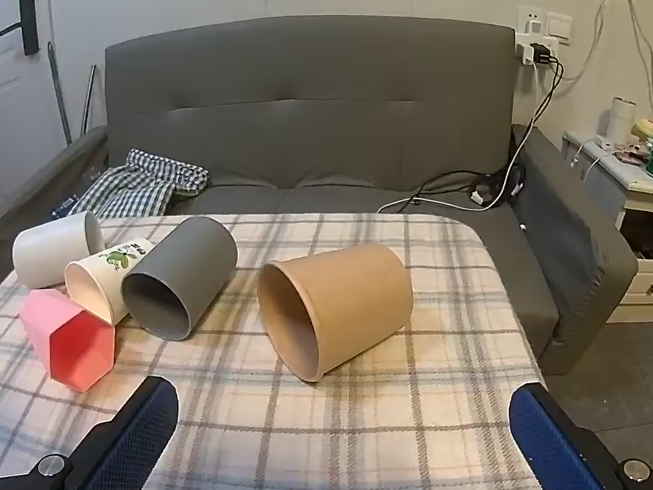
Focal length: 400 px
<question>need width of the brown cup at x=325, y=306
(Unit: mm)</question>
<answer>75 millimeters.</answer>
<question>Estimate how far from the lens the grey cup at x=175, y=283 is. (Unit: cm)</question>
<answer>28.5 centimeters.</answer>
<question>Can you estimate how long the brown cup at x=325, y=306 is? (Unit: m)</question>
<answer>0.118 meters.</answer>
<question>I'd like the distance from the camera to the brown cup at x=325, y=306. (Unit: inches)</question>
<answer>9.6 inches.</answer>
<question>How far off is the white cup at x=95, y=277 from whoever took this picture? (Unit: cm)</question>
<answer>28.2 centimeters.</answer>
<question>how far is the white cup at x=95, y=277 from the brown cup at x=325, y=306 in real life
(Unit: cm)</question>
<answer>19.8 centimeters.</answer>
